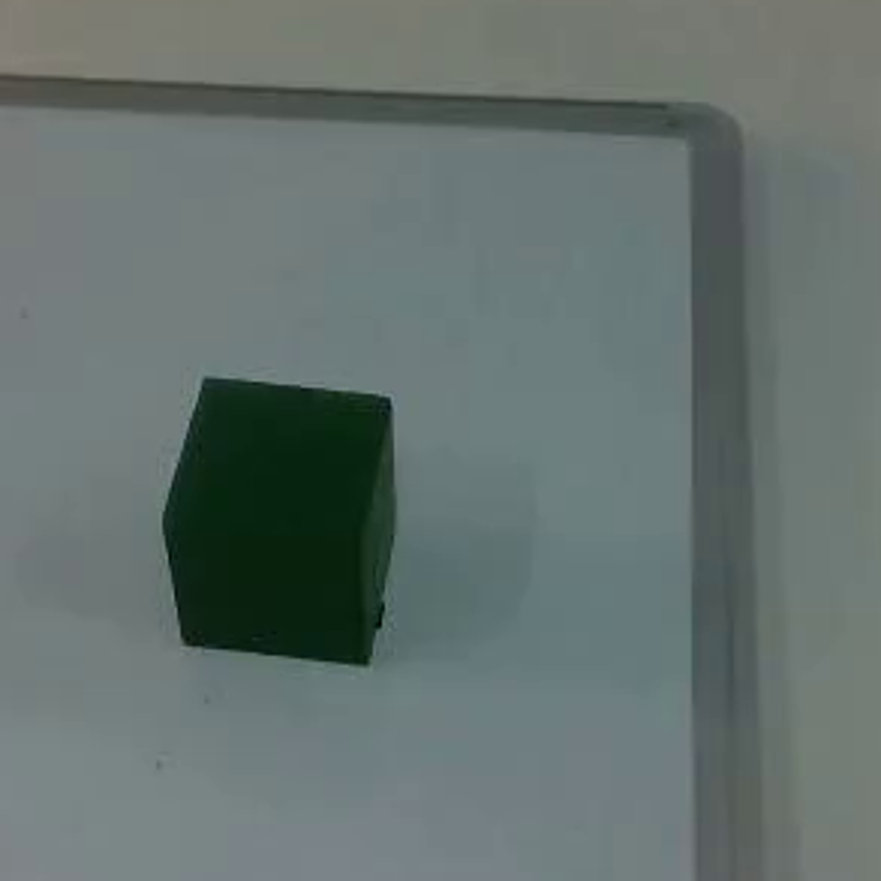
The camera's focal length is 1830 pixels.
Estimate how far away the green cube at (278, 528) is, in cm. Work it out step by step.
Physical size ≈ 6.8 cm
Edges: (266, 653), (293, 387)
Size in pixels = sqrt((293 - 266)^2 + (653 - 387)^2) = 267 px
Distance = focal length * physical size / size in pixels = 1830 * 6.8 / 267 = 46.6 cm
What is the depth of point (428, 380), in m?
0.537
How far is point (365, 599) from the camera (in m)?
0.452
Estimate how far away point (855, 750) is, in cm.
45.6
